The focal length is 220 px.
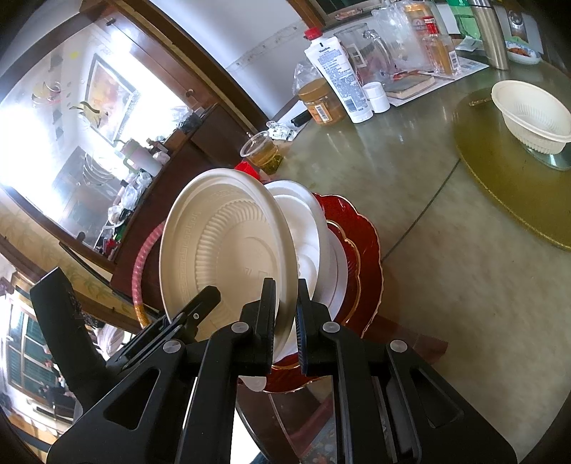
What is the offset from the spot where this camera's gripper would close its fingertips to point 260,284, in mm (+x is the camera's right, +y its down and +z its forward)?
(-19, 4, 41)

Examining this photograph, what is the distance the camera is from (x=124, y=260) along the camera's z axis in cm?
83.2

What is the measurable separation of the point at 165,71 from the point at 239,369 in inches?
68.59

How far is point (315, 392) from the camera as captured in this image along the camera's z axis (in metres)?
0.187

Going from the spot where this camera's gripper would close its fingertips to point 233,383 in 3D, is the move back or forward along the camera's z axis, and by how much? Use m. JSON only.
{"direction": "back", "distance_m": 0.072}

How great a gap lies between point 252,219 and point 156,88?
1797 mm

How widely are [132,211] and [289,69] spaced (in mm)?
1472

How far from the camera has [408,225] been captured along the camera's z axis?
22.7 centimetres

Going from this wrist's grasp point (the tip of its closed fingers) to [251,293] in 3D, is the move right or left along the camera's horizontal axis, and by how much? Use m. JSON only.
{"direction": "left", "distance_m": 0.027}

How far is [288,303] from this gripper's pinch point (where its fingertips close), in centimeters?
2.6

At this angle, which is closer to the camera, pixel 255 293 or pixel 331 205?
pixel 255 293

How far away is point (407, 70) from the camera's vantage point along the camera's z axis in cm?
33.5

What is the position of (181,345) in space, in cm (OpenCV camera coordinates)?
(-3.8, 4.2, 6.8)

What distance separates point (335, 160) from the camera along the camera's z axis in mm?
359

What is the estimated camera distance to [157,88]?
1216 mm

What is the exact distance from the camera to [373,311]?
0.137 meters

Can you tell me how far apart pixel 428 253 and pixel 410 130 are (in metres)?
0.218

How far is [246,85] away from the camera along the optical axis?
1566 mm

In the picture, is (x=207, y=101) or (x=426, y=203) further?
(x=207, y=101)

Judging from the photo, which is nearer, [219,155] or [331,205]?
[331,205]

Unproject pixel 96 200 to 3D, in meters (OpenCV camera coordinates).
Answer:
(-1.068, -0.188, 0.907)

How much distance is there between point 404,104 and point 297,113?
313mm

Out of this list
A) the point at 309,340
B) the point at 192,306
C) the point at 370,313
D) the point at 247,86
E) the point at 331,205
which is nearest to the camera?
the point at 309,340

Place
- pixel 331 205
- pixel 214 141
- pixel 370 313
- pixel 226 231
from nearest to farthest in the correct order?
1. pixel 370 313
2. pixel 226 231
3. pixel 331 205
4. pixel 214 141

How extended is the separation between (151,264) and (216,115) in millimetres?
1014

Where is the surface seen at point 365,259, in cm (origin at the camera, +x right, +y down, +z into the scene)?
(6.7, 2.1, 16.8)

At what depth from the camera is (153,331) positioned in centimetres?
16.8
